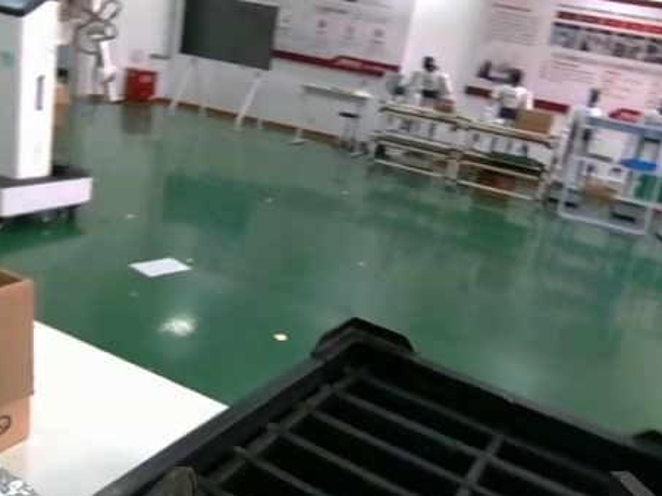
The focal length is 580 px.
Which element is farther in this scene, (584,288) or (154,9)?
(154,9)

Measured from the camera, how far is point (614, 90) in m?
5.82

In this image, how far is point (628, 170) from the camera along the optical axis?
5522mm

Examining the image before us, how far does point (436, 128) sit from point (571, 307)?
3.56 meters

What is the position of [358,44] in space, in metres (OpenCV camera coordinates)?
(0.337, -2.425, 6.807)

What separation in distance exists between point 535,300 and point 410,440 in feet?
10.19

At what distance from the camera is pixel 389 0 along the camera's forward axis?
659.8cm

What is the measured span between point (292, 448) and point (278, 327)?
6.870ft

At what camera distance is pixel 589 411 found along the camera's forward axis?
2245 mm

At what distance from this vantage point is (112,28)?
3095 millimetres

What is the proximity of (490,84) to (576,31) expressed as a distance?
102.4cm

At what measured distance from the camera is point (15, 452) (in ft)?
1.82

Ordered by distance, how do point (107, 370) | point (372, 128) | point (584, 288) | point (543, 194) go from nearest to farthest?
point (107, 370) < point (584, 288) < point (543, 194) < point (372, 128)

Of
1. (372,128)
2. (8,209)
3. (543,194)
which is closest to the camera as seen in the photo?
(8,209)

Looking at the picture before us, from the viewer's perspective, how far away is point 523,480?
16.73 inches

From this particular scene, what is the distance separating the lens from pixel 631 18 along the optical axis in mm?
5656

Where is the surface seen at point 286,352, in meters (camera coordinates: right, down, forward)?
(-0.173, 0.418, 2.319)

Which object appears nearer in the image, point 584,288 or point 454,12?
point 584,288

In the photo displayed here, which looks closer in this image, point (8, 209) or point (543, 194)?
point (8, 209)

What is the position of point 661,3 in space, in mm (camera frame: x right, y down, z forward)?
(3343, -2477, 5544)

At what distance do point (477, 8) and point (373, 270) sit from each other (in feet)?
13.98

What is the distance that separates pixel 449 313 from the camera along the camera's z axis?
297.0 centimetres

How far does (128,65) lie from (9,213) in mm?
5055
